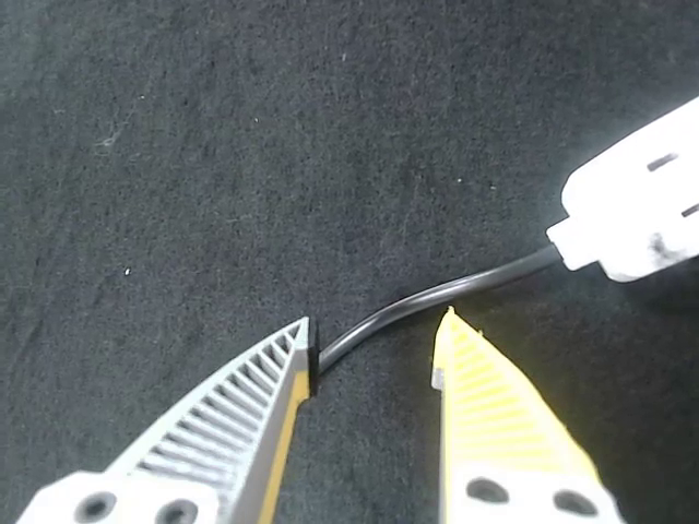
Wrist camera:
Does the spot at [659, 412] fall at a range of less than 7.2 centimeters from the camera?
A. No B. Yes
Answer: A.
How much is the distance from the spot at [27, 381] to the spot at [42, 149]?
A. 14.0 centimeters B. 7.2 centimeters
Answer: B.
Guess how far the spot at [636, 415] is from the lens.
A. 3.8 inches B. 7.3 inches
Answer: A.
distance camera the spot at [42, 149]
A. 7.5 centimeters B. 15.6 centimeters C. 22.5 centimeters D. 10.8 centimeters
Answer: B.
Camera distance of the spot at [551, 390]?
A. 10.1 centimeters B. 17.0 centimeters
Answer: A.
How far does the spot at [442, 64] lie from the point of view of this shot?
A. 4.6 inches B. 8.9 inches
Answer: A.
